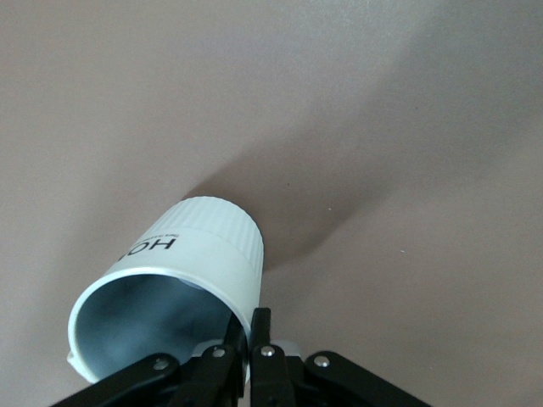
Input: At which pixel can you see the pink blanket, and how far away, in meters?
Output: I can't find the pink blanket in this picture.
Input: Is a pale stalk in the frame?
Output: No.
